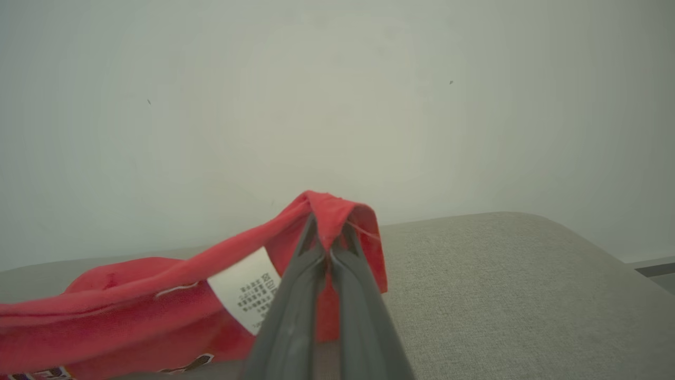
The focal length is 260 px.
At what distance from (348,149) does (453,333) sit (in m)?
0.40

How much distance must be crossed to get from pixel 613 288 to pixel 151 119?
0.76 meters

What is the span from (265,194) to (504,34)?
1.748 feet

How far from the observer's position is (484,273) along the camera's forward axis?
287 mm

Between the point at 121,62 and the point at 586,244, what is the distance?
32.68 inches

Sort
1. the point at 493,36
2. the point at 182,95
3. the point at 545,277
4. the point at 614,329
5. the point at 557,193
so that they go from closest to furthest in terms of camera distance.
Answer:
the point at 614,329 → the point at 545,277 → the point at 493,36 → the point at 182,95 → the point at 557,193

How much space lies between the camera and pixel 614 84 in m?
0.44

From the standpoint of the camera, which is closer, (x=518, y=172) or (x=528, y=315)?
(x=528, y=315)

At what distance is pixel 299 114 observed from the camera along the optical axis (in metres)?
0.51

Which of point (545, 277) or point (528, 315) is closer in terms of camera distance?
point (528, 315)

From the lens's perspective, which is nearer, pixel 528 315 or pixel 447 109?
pixel 528 315

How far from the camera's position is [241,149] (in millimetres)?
534

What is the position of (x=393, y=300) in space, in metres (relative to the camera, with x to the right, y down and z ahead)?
(0.054, 0.091, 0.264)

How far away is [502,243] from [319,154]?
36.2 centimetres

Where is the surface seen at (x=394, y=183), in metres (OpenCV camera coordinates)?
(0.118, -0.059, 0.555)

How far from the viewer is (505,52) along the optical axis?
1.412 ft

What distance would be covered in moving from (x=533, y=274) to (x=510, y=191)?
334mm

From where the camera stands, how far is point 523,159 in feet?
1.73

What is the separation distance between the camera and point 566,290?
0.25 metres

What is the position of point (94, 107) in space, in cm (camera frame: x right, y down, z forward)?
(-50.5, -21.3, 50.1)

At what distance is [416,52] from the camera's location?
0.44 meters

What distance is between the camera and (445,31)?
0.42 metres

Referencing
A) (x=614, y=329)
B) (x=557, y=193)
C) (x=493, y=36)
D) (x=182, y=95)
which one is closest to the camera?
(x=614, y=329)
